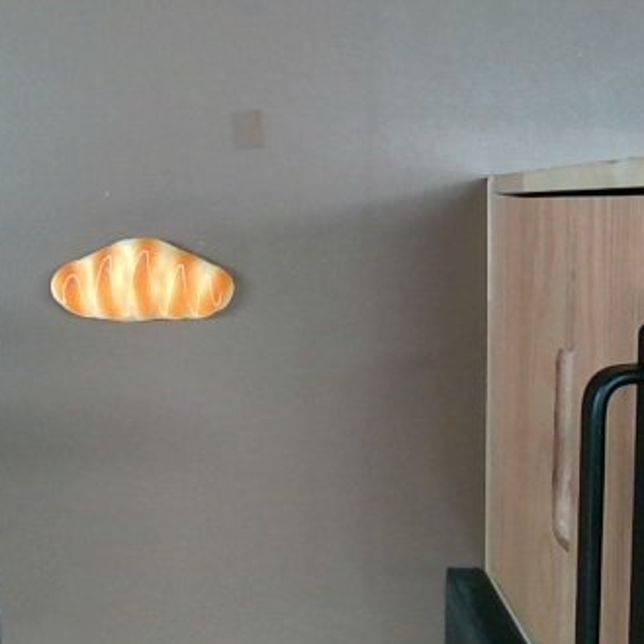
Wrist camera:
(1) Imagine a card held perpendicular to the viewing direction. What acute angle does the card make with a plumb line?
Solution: 80 deg
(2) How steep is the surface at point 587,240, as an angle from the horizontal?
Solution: 90 deg
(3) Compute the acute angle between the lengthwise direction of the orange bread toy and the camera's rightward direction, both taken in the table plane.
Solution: 1 deg
